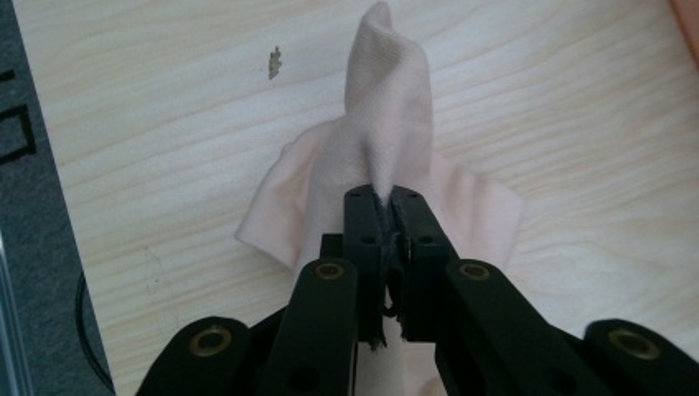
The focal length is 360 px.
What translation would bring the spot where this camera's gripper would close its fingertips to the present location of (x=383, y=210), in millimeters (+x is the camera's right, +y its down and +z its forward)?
(1, -3, 1)

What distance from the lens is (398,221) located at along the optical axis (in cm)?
9.7

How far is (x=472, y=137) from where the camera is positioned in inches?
6.41

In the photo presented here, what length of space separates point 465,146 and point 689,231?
0.106 meters

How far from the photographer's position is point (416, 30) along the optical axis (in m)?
0.168

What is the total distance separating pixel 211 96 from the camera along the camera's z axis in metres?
0.166

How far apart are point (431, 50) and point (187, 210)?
0.135 metres

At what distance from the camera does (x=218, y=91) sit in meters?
0.166

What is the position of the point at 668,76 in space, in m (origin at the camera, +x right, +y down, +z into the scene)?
(0.149, -0.056, 0.164)

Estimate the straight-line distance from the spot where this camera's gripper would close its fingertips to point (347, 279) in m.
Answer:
0.044

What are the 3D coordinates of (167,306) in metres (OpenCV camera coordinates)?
(-0.080, 0.048, 0.157)

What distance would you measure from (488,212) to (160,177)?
0.147 meters

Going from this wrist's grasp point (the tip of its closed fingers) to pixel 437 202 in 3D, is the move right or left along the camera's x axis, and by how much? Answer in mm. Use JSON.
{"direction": "right", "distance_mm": 27}

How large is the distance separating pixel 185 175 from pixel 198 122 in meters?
0.025

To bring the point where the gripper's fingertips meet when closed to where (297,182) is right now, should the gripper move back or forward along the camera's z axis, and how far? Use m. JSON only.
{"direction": "forward", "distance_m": 0.038}

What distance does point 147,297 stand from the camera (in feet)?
0.516

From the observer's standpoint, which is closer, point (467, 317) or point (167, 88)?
point (467, 317)

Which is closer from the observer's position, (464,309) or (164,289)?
(464,309)

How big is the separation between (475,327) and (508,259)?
107 millimetres

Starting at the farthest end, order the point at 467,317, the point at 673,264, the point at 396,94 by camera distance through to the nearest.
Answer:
the point at 673,264
the point at 396,94
the point at 467,317

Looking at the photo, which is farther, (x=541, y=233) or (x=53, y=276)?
(x=53, y=276)

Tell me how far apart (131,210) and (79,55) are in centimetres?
7.9

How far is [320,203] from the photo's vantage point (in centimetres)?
13.3

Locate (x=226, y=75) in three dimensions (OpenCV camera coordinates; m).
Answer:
(-0.057, -0.057, 0.167)

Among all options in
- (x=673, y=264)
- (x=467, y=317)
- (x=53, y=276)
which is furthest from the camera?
(x=53, y=276)

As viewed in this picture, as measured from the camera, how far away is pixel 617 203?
159 mm

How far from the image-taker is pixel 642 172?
16.0 centimetres
